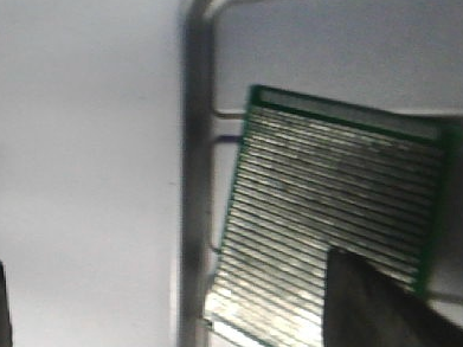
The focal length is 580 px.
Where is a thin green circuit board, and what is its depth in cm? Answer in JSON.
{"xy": [332, 174], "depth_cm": 16.5}
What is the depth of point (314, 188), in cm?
16.8
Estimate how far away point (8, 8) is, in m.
0.269
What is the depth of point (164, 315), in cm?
20.6
